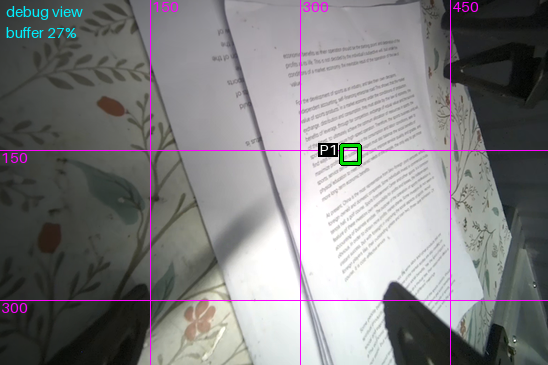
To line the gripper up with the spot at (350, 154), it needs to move 6 cm to the right.
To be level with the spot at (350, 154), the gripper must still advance 10 cm.
